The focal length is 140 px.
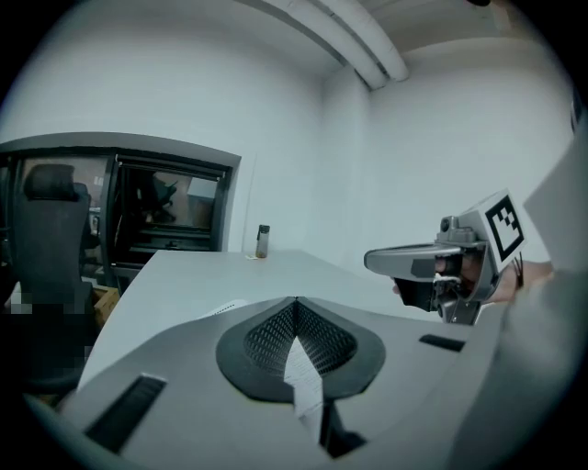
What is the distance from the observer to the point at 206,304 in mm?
318

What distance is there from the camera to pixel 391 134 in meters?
0.772

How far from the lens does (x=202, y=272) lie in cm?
48.8

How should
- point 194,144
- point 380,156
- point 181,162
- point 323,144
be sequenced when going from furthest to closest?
point 323,144
point 380,156
point 181,162
point 194,144

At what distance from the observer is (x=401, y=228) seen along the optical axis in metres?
0.746

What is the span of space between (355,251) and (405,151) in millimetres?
793

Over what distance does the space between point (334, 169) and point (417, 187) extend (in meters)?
0.569

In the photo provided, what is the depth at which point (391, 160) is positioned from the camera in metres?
0.793

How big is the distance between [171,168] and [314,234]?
45.81 inches

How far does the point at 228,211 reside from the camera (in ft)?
2.869

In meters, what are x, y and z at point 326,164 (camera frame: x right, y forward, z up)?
(0.253, 1.001, 0.532)

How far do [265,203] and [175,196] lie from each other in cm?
71.0

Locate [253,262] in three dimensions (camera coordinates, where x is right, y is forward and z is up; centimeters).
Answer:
(-21.7, 70.7, -15.9)

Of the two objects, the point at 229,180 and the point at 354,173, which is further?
the point at 229,180

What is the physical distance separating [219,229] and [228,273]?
586 mm

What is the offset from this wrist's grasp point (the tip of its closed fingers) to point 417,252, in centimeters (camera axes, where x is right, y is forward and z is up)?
(11.3, -0.1, 3.4)

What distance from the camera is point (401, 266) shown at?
0.392ft

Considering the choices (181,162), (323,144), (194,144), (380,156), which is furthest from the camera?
(323,144)

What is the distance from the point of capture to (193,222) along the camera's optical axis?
0.958 metres

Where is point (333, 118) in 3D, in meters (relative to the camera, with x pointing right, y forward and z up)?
(0.330, 0.959, 0.971)

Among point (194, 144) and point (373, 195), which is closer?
point (194, 144)

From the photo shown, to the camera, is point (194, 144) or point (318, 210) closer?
point (194, 144)

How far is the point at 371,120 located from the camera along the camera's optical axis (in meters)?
0.888

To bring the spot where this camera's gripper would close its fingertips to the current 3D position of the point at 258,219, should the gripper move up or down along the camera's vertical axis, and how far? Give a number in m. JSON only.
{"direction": "up", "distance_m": 0.141}

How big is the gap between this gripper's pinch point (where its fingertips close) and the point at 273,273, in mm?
535

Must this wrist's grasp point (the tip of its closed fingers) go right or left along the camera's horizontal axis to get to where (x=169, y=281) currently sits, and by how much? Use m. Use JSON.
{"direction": "left", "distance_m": 0.427}

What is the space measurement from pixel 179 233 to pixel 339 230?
1.200 meters
